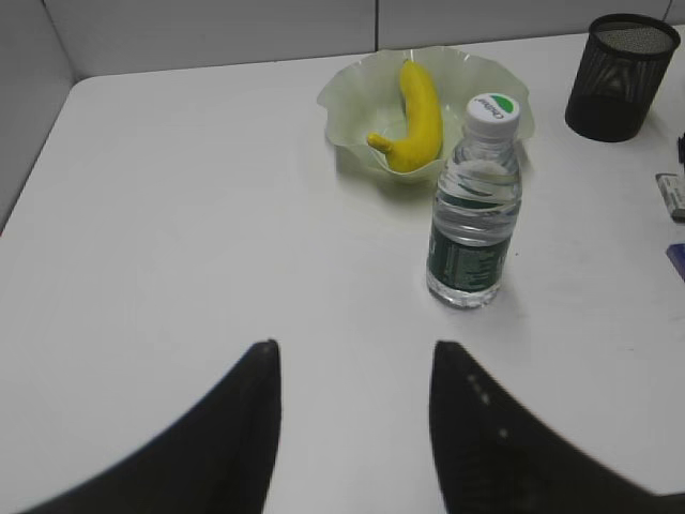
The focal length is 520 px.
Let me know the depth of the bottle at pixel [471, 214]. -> approximately 0.341 m
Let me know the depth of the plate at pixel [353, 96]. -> approximately 0.571 m
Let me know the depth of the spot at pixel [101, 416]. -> approximately 0.370 m
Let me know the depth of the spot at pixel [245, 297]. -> approximately 0.435 m
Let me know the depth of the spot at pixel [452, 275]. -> approximately 0.383 m
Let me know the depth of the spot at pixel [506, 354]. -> approximately 0.390 m
